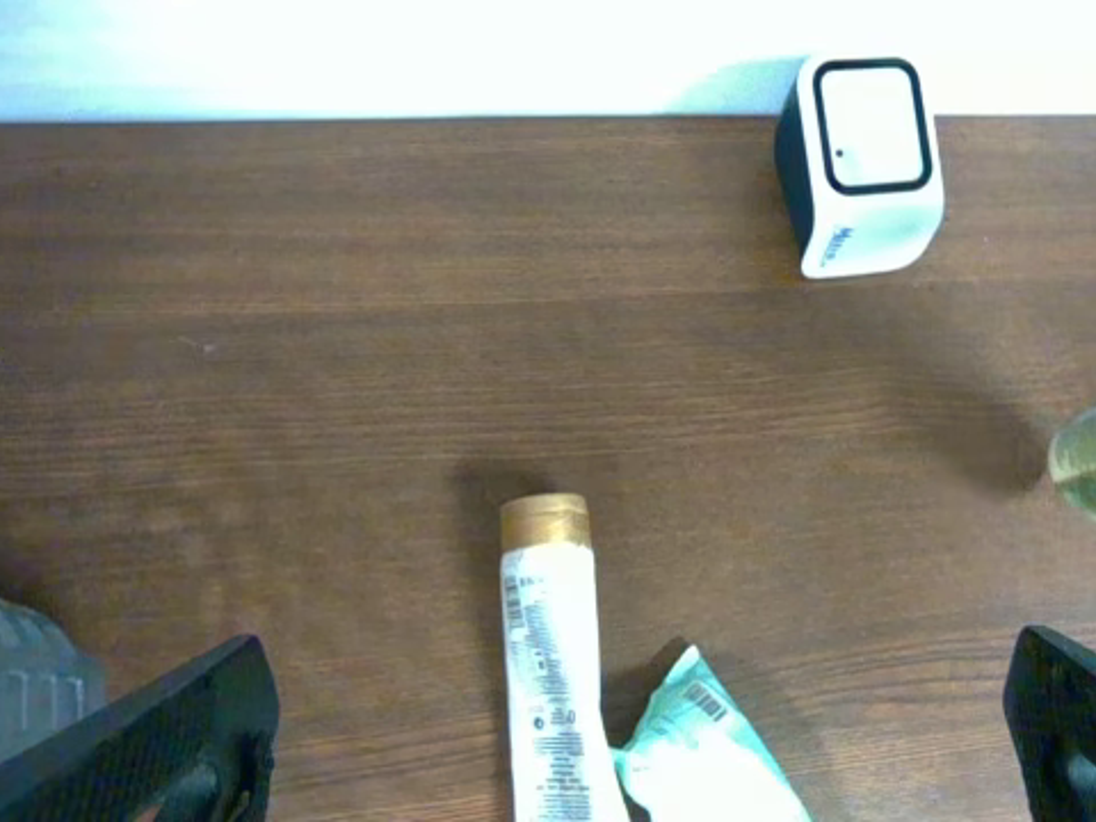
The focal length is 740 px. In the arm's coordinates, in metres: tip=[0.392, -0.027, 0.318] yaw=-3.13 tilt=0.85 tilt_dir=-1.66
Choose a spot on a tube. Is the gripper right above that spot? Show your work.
Tube: pixel (565, 784)
Where the gripper would land: (577, 700)
Gap right in the image ≈ -0.003 m
Gap up in the image ≈ -0.037 m
Image right, in the arm's axes = (cos(yaw), sin(yaw)) = (cos(-3.13), sin(-3.13)) = (-1.000, -0.012)
Image up, in the arm's axes = (-sin(yaw), cos(yaw)) = (0.012, -1.000)
Move = gap right × image right + gap up × image up = -0.003 × (-1.000, -0.012) + (-0.037) × (0.012, -1.000) = (0.003, 0.037) m
Goal = tip + move = (0.392, -0.027) + (0.003, 0.037) = (0.395, 0.010) m
Distance to move = √(0.003² + 0.037²) = 0.037 m
Lined up (within 0.02 m)? 0.037 ≥ 0.02, so no
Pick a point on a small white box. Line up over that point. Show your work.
Small white box: pixel (855, 129)
Where the gripper would land: (577, 700)
Gap right in the image ≈ 0.157 m
Gap up in the image ≈ 0.331 m
Image right, in the arm's axes = (cos(yaw), sin(yaw)) = (cos(-3.13), sin(-3.13)) = (-1.000, -0.012)
Image up, in the arm's axes = (-sin(yaw), cos(yaw)) = (0.012, -1.000)
Move = gap right × image right + gap up × image up = 0.157 × (-1.000, -0.012) + 0.331 × (0.012, -1.000) = (-0.153, -0.333) m
Goal = tip + move = (0.392, -0.027) + (-0.153, -0.333) = (0.239, -0.360) m
Distance to move = √((-0.153)² + (-0.333)²) = 0.366 m
Already lined up (within 0.02 m)? 0.366 ≥ 0.02, so no
